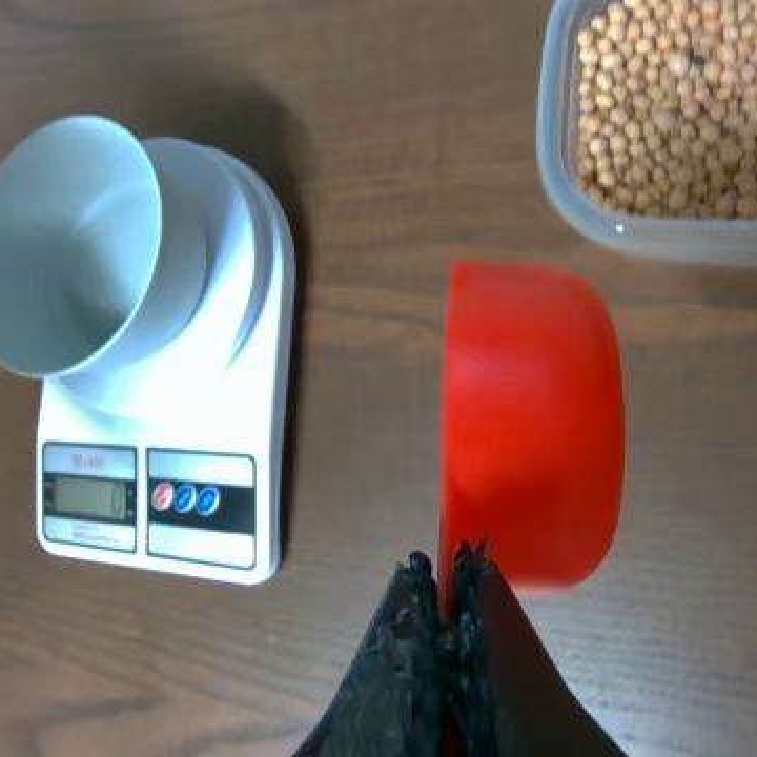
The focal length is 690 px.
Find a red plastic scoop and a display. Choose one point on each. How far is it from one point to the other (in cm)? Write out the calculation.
Red plastic scoop: at (533, 400), depth ≈ 10.7 cm
Display: at (89, 497), depth ≈ 36.1 cm
Difference across the image ≈ 20.5 cm
Depth difference = 36.1 − 10.7 = 25.4 cm
Distance = √(difference across the image² + depth difference²) = √(20.5² + 25.4²) = 32.6 cm
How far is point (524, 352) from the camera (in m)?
0.109
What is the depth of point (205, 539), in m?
0.334
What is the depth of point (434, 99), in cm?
33.6
